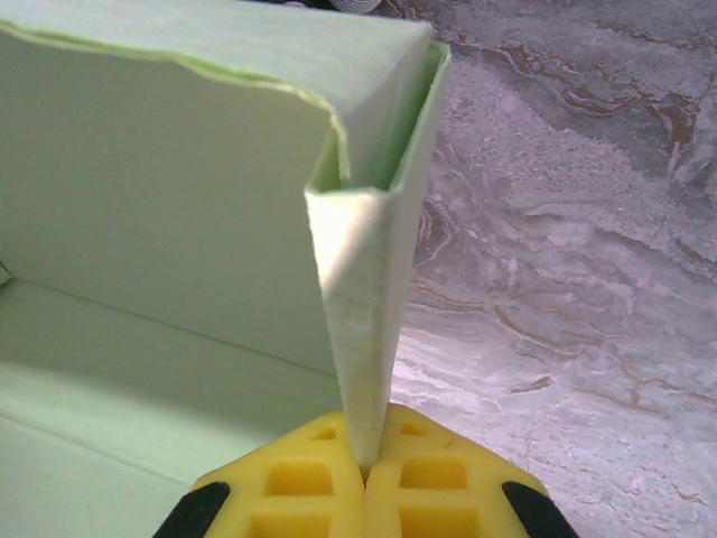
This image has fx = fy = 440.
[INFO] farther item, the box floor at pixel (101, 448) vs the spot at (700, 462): spot at (700, 462)
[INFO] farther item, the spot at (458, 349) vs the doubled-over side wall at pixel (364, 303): spot at (458, 349)
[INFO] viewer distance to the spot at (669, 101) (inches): 10
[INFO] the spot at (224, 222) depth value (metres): 0.12
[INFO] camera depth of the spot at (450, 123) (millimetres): 293
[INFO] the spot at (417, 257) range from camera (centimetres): 29
